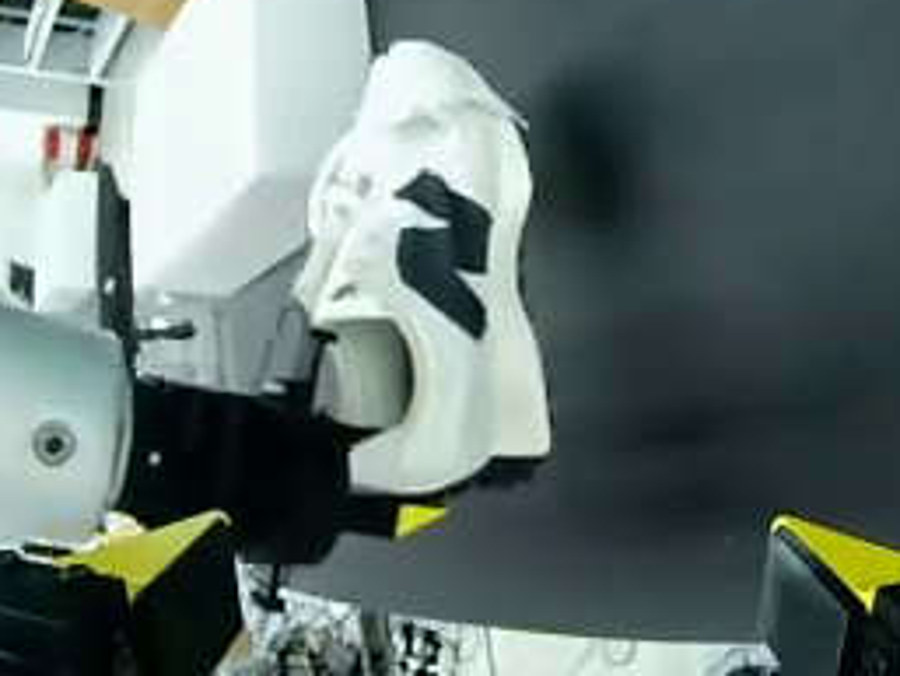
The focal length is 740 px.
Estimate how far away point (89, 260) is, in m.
1.643
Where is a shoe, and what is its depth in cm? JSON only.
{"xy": [418, 204], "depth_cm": 41.6}
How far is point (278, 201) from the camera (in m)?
0.671
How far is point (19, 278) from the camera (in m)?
2.658
